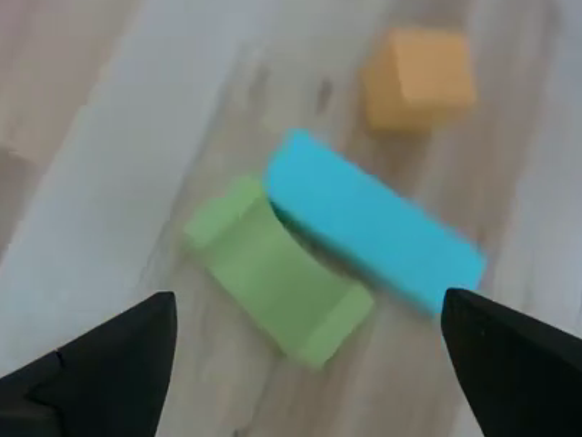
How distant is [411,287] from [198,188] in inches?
3.41

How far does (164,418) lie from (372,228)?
0.099 m

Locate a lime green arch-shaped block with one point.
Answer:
[277, 271]

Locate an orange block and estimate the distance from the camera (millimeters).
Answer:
[419, 80], 172 millimeters

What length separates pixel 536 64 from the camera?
0.742 ft

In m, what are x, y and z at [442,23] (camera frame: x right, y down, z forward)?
(0.068, -0.088, 0.216)

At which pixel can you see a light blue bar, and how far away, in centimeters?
[378, 234], 17.2 centimeters

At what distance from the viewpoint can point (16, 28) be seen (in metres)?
0.166

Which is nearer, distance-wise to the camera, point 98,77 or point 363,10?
point 98,77

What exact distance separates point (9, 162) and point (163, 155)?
0.173ft

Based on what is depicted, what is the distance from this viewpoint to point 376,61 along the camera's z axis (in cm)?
18.7

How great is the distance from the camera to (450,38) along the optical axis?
0.585 ft

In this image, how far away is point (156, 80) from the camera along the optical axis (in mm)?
176

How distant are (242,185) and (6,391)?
11.4cm

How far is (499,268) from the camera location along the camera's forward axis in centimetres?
20.1

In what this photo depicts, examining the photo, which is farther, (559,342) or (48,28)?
(48,28)

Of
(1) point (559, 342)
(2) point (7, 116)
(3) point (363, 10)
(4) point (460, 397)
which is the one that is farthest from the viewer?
(3) point (363, 10)

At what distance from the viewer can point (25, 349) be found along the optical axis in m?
0.148

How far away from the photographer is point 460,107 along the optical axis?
0.179 metres

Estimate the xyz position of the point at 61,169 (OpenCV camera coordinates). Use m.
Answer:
(-0.081, -0.017, 0.161)
